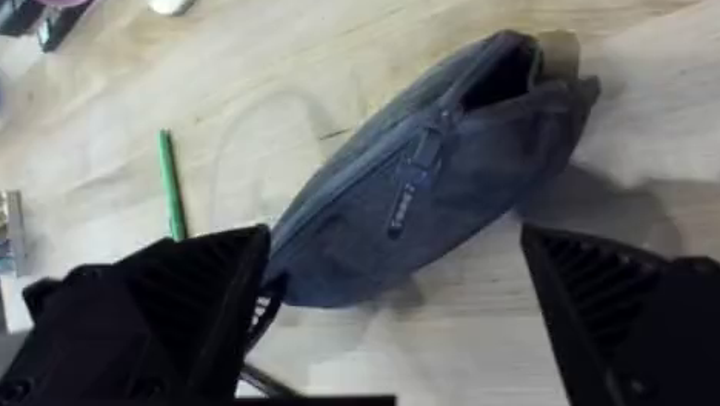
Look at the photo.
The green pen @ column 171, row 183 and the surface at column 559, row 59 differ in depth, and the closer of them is the surface at column 559, row 59.
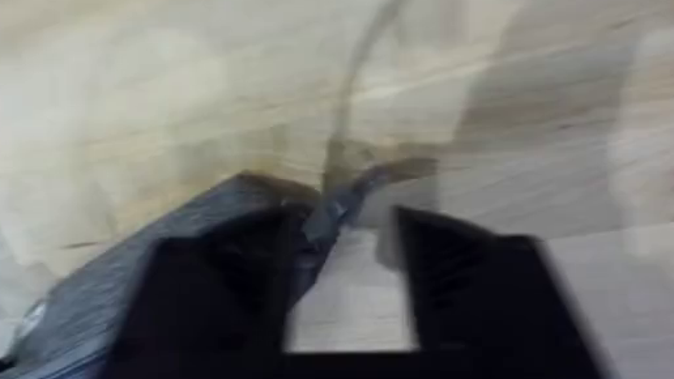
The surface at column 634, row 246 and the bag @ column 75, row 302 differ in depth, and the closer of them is the surface at column 634, row 246.
